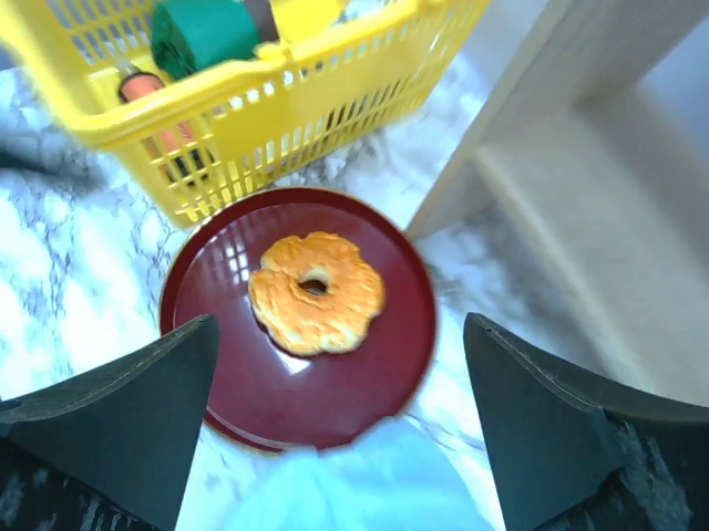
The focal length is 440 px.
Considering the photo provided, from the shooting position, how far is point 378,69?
0.437 m

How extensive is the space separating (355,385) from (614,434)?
428 mm

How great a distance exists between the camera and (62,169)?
51.0 cm

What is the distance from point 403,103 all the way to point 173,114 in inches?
13.62

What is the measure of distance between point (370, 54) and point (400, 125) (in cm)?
21.4

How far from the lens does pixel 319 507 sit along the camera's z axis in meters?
0.319

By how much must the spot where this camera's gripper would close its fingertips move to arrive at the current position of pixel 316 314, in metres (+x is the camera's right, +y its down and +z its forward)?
(-0.037, 0.029, 0.306)

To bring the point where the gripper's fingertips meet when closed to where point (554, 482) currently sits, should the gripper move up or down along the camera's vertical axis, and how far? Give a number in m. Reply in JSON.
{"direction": "down", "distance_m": 0.021}

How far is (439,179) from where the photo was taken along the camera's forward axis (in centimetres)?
41.4

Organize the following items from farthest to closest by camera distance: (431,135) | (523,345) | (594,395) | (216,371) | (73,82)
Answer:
(431,135)
(216,371)
(73,82)
(523,345)
(594,395)

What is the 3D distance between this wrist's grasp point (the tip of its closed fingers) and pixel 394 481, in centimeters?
24.6

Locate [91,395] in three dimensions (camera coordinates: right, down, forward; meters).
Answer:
(-0.051, 0.024, 0.082)

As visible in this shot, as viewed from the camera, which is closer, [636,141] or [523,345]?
[523,345]

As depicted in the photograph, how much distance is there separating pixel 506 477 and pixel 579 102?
1.215 ft

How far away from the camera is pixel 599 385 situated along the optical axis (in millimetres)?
85

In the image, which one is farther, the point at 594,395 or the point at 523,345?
the point at 523,345

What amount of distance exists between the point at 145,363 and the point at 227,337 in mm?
385

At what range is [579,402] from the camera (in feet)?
0.246

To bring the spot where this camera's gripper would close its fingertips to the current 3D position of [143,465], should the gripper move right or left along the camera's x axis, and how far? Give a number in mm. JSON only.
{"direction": "left", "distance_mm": 42}

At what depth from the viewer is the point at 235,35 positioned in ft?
1.616

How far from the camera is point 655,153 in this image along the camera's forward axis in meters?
0.373

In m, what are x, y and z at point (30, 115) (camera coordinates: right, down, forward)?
(-0.402, -0.187, 0.528)

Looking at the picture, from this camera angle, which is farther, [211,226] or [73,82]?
[211,226]

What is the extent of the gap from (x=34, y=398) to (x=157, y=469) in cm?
3.5

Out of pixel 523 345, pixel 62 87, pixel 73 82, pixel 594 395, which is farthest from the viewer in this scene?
pixel 73 82

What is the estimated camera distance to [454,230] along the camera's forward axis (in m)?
0.565

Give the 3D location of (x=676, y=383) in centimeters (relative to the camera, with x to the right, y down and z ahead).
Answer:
(22.5, 8.2, 30.3)
